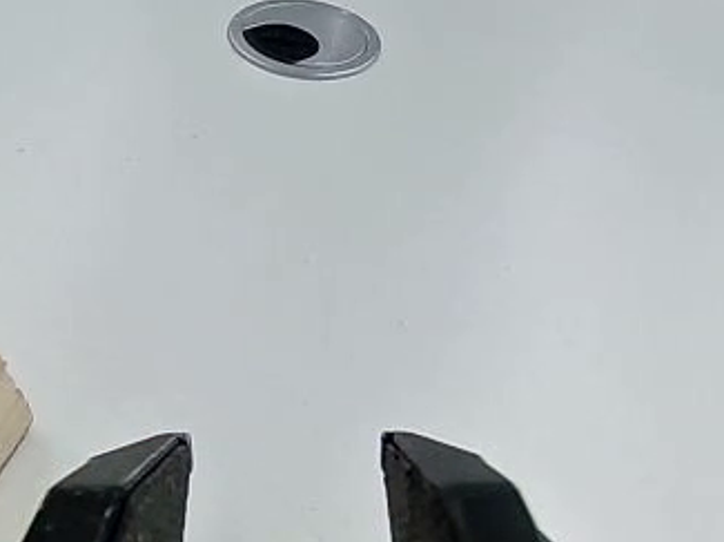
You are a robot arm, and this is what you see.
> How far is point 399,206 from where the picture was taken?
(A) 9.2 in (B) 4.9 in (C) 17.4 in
A
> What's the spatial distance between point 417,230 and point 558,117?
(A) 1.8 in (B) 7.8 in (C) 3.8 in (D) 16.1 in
C
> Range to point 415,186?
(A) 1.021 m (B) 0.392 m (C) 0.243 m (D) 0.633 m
C
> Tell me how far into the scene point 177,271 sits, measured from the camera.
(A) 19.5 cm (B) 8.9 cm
A
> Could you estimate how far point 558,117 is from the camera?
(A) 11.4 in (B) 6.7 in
A
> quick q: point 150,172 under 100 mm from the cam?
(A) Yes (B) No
B
